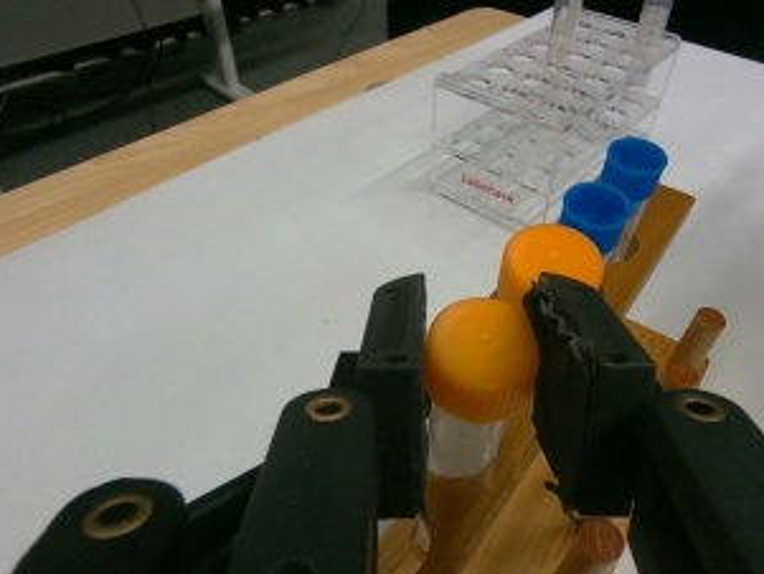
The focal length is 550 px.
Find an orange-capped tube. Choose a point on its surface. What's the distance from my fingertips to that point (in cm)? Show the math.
Where the fingertips would meet: at (475, 341), depth ~ 11.4 cm
Orange-capped tube: at (549, 247), depth ~ 10.0 cm
Ahead = object depth - fingertip depth = 10.0 - 11.4 = -1.4 cm
Right of the fingertips ~ 1.2 cm
Down from the fingertips ~ -1.8 cm
Distance = sqrt(ahead**2 + right**2 + down**2) = sqrt((-1.4)**2 + 1.2**2 + (-1.8)**2) = 2.6 cm
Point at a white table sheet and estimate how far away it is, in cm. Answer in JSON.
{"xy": [105, 361], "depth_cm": 24.8}
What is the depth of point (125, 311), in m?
0.270
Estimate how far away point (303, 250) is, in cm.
30.6
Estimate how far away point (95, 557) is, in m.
0.051
